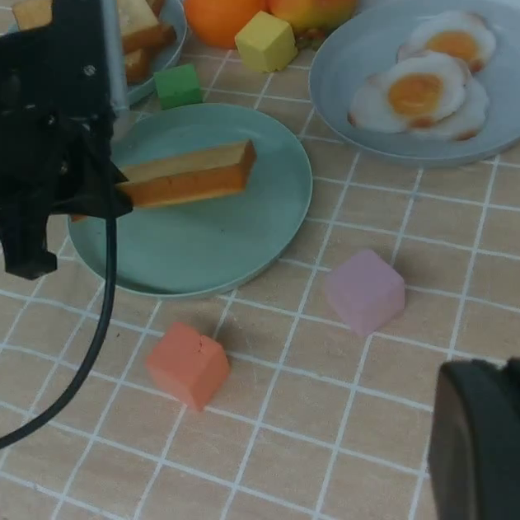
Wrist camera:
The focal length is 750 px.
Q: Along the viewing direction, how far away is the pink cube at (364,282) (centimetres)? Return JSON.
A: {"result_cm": 45.8}
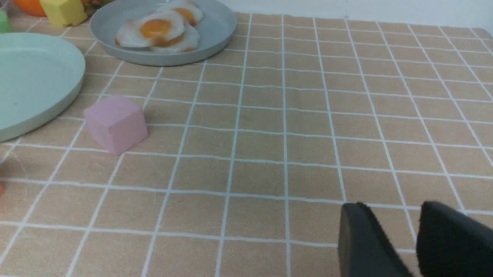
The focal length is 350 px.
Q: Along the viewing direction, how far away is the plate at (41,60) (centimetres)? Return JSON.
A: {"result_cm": 40.2}
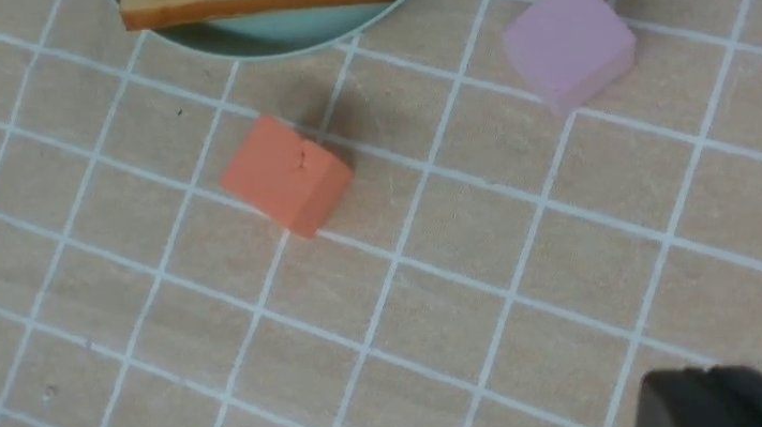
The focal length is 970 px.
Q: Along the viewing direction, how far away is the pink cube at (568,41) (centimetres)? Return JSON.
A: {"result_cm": 35.8}
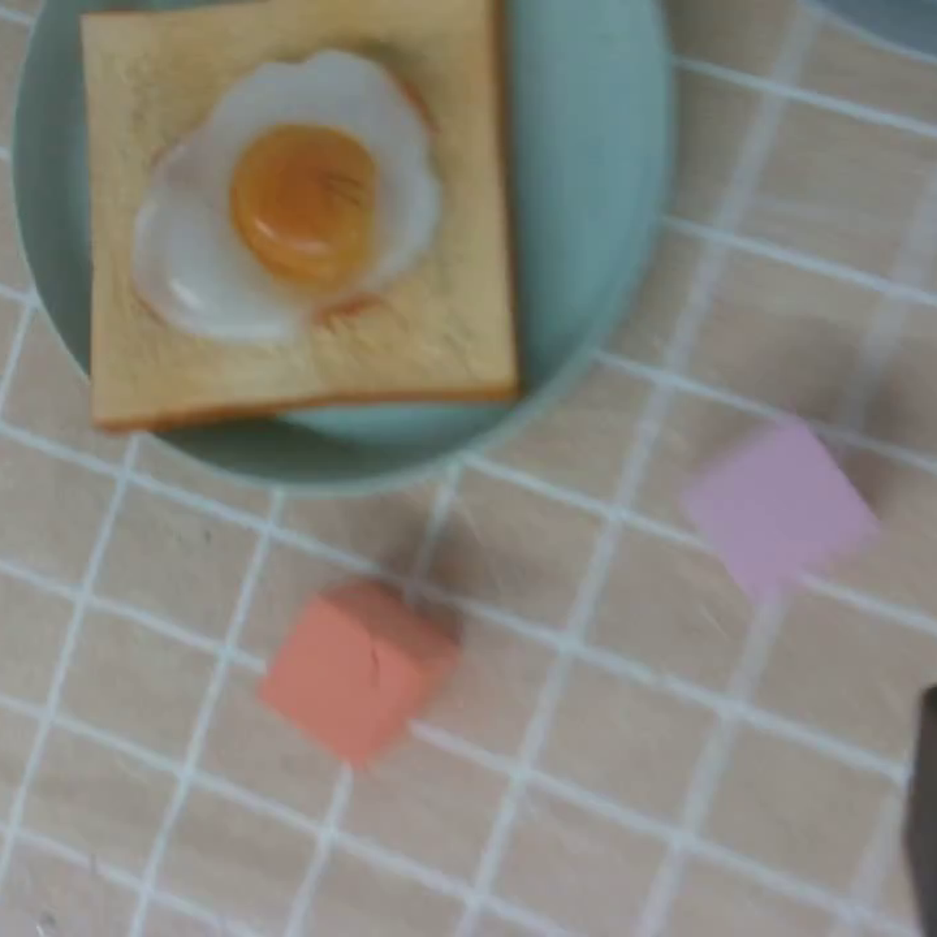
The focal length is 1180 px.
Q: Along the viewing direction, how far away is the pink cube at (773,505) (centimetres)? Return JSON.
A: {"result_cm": 27.9}
